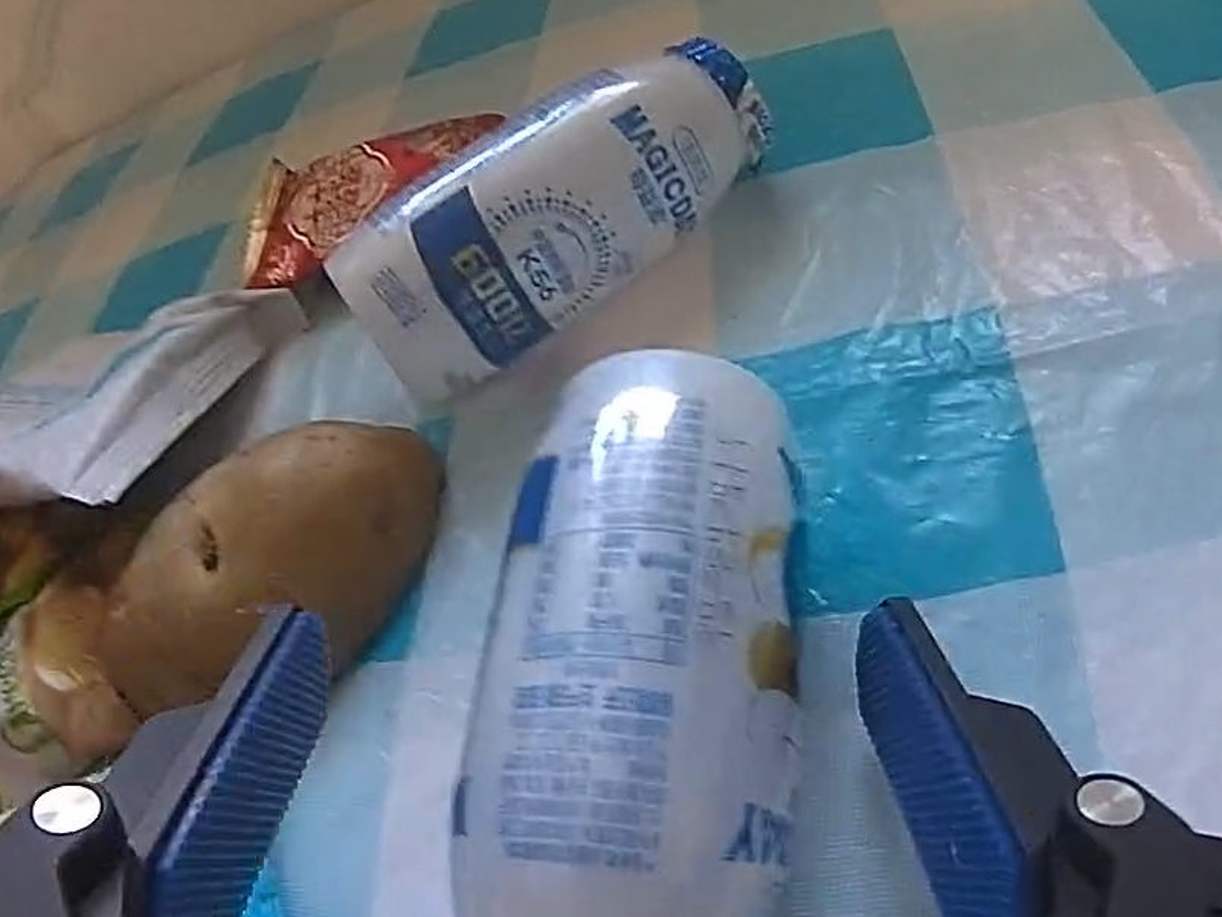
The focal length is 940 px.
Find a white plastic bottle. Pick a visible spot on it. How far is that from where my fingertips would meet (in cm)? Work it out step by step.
Where the fingertips would meet: pixel (610, 638), depth: about 12.9 cm
White plastic bottle: pixel (524, 231), depth: about 17.6 cm
Forward = object depth - fingertip depth = 17.6 - 12.9 = 4.7 cm
Right of the fingertips: about -1.6 cm
Down from the fingertips: about -6.4 cm
Straight-line distance = sqrt(forward^2 + right^2 + down^2) = sqrt(4.7^2 + (-1.6)^2 + (-6.4)^2) = 8.1 cm
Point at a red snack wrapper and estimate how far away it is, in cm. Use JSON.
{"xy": [304, 217], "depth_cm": 24.7}
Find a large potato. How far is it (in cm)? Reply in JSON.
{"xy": [321, 521], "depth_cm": 16.4}
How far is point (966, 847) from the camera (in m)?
0.076
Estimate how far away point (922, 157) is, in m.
0.199
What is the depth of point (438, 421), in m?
0.199
